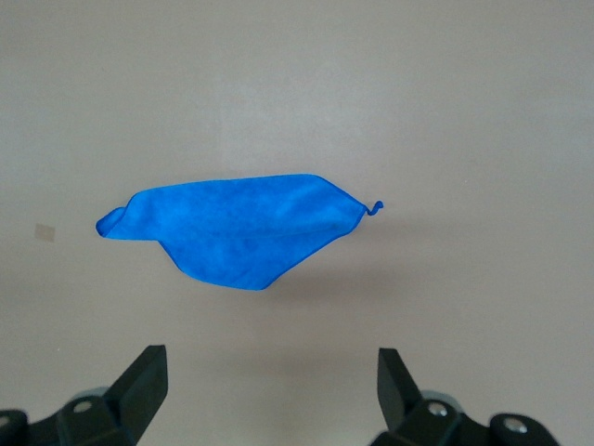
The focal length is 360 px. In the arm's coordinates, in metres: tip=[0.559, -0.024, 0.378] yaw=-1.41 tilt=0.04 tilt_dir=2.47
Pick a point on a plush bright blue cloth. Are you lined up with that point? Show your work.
Plush bright blue cloth: at (232, 232)
Going straight down, the gripper lands at: (296, 229)
Gap right in the picture ≈ -0.096 m
Gap up in the picture ≈ -0.005 m
Picture right, in the arm's axes = (cos(yaw), sin(yaw)) = (cos(-1.41), sin(-1.41)) = (0.160, -0.987)
Picture up, in the arm's axes = (-sin(yaw), cos(yaw)) = (0.987, 0.160)
Move = gap right × picture right + gap up × picture up = -0.096 × (0.160, -0.987) + (-0.005) × (0.987, 0.160) = (-0.020, 0.094) m
Goal = tip + move = (0.559, -0.024) + (-0.020, 0.094) = (0.539, 0.070) m
Distance to move = √((-0.020)² + 0.094²) = 0.096 m
Lined up (within 0.02 m)? 0.096 ≥ 0.02, so no
